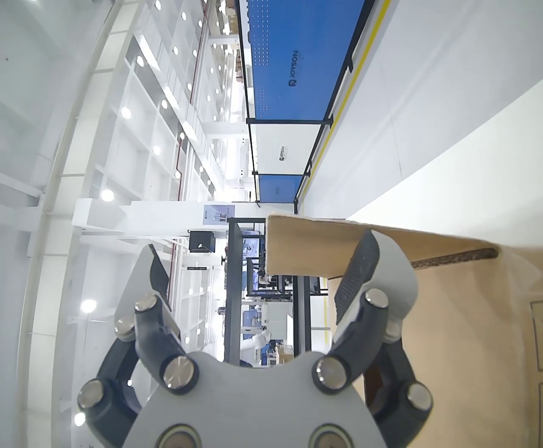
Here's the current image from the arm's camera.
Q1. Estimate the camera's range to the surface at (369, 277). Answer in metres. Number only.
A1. 0.079

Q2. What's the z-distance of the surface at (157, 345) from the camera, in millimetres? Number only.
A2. 67

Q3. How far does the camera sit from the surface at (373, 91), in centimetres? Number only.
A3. 164.8

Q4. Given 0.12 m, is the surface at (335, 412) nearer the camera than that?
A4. yes

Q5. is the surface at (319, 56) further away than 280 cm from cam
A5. no

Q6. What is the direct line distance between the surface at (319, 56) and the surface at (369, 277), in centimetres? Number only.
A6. 257.7

